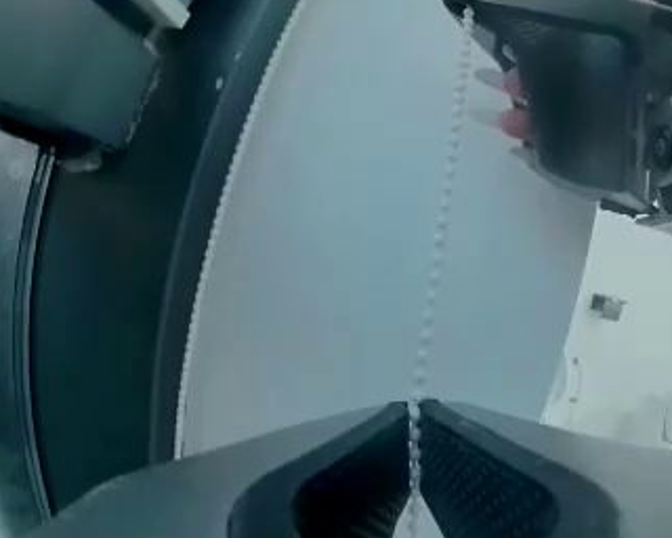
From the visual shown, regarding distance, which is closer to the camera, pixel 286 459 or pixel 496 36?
pixel 286 459

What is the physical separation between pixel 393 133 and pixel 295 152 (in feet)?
0.202

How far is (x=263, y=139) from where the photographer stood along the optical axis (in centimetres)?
19.4

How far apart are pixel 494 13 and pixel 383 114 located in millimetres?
90

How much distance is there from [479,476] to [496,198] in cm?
14.7

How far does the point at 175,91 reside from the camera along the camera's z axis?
16.7cm

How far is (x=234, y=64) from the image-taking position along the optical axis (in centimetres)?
16.1

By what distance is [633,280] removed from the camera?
1325 mm

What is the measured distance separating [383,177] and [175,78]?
0.454 ft

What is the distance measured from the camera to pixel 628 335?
133.9 cm

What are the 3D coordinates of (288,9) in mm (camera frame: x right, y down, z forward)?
(-39, -169, 175)

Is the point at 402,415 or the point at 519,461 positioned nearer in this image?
the point at 519,461

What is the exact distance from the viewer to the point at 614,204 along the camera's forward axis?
0.376ft

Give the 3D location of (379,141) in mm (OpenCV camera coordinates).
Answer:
(24, -76, 179)

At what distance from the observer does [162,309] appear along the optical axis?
176 millimetres

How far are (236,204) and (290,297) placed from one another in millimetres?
67

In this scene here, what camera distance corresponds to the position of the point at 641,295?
1312mm

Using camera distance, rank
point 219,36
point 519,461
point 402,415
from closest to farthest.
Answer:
1. point 519,461
2. point 402,415
3. point 219,36

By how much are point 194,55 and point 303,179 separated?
0.332 ft

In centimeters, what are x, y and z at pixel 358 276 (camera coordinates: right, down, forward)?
(1.3, 0.4, 18.7)

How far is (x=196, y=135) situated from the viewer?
166 mm

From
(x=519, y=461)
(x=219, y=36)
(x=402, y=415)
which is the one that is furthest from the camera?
(x=219, y=36)

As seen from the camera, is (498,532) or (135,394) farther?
(135,394)
